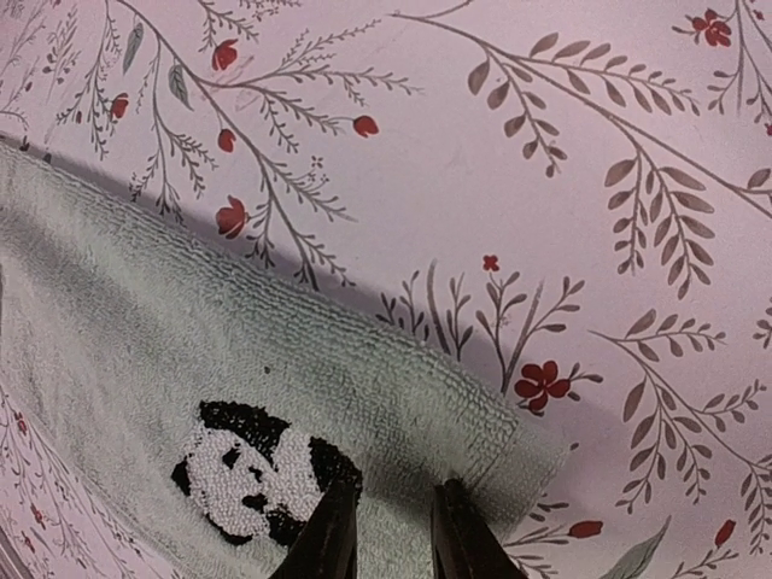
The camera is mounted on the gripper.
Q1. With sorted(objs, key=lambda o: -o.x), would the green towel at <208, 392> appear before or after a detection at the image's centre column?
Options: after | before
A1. after

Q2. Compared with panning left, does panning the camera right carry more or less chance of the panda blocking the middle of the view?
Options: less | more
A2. less

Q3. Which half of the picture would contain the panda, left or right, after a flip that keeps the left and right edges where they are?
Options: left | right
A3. left

